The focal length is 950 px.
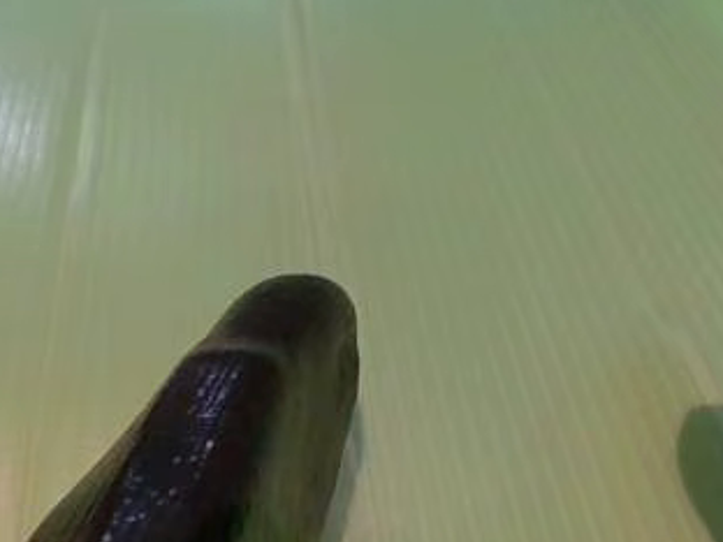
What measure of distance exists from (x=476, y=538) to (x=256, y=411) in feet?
0.185

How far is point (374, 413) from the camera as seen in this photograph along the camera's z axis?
13.5 centimetres

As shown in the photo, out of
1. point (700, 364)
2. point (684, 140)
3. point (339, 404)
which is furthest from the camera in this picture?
point (684, 140)

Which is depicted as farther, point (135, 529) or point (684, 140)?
point (684, 140)

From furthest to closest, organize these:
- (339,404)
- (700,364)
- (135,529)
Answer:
(700,364)
(339,404)
(135,529)

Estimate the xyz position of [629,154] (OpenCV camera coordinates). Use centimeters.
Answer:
(5.3, -2.3, 18.0)

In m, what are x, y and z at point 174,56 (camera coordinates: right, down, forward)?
(-0.039, -0.046, 0.206)

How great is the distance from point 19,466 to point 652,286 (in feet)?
0.323

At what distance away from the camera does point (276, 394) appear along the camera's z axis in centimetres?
7.6

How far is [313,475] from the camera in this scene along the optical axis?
99 mm

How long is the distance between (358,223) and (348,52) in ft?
0.191

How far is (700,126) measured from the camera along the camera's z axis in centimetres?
18.7

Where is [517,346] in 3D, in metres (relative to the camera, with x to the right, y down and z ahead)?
(0.024, 0.012, 0.144)

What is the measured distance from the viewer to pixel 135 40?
211mm

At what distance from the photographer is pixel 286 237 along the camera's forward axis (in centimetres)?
16.3

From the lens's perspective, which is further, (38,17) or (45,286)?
(38,17)

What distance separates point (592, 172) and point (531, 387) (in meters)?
0.056

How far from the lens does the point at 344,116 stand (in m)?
0.189

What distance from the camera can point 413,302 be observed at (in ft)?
0.496

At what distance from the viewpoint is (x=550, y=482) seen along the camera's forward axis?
0.410 feet

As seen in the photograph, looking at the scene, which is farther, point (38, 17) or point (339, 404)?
point (38, 17)

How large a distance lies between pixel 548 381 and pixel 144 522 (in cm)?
8.4

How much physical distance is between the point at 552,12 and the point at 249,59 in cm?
7.3
